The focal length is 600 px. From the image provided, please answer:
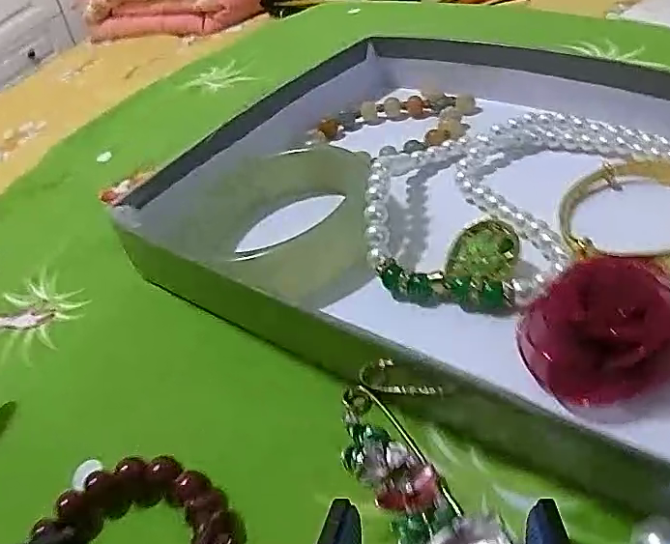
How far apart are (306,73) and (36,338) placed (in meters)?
0.174

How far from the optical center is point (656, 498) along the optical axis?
4.06 inches

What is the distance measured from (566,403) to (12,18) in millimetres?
2379

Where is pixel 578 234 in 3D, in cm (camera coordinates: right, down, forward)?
(8.1, -1.4, 18.9)

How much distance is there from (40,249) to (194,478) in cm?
20.6

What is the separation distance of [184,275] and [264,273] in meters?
0.033

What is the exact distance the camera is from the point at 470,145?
238 millimetres

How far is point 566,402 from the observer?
0.141m

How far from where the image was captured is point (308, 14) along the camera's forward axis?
0.496 metres

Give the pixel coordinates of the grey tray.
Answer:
(535,434)

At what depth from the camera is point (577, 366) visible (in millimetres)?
138

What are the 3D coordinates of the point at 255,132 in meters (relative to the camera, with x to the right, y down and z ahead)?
(-0.037, -0.064, 0.269)

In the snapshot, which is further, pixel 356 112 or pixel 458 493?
pixel 356 112

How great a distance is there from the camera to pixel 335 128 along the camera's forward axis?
0.922 ft

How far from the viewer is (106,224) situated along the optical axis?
29.4 centimetres

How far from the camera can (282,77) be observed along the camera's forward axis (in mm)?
380

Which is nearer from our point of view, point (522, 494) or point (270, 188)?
point (522, 494)

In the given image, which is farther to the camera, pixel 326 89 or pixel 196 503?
pixel 326 89
